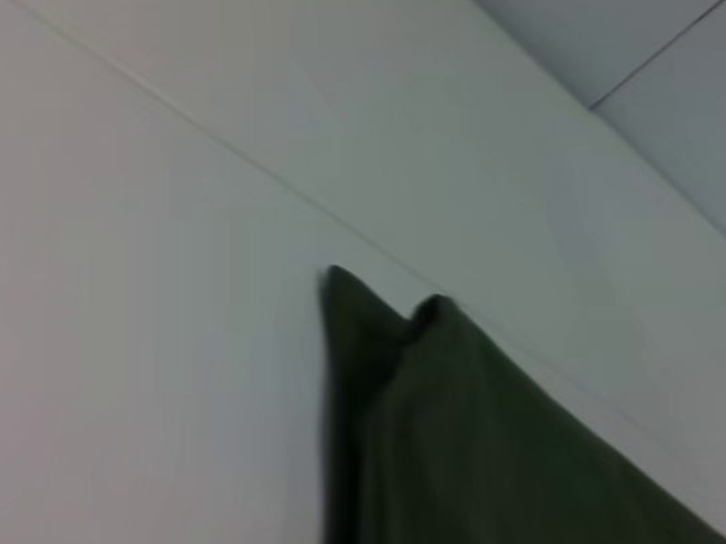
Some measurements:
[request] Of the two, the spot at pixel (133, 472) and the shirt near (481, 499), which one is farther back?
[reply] the shirt near (481, 499)
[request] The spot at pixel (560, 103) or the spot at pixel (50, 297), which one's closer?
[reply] the spot at pixel (50, 297)
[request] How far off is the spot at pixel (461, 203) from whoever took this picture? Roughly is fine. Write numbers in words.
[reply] fifty-one centimetres
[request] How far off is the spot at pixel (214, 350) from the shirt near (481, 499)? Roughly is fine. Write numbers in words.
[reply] thirteen centimetres
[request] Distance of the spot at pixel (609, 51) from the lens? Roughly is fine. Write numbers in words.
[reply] ninety-nine centimetres
